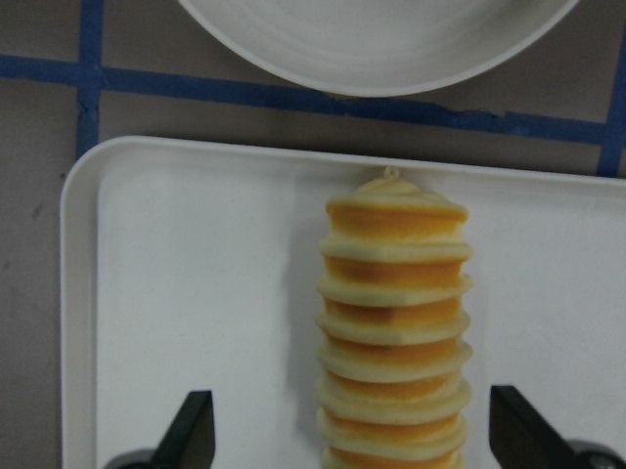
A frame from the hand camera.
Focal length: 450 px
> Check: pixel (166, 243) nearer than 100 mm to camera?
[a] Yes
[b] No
[b] No
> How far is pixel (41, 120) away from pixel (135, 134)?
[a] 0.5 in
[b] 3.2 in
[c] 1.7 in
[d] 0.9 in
[c] 1.7 in
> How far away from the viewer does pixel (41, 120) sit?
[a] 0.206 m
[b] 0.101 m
[a] 0.206 m
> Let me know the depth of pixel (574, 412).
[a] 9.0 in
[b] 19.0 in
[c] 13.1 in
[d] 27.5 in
[a] 9.0 in
